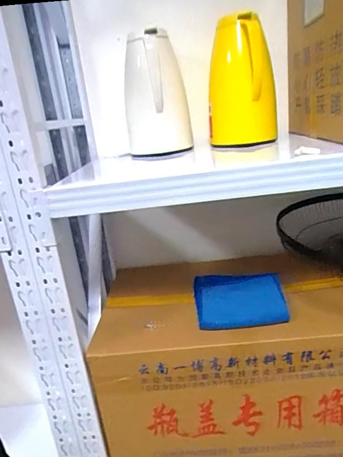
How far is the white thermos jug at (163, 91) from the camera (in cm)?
88.9
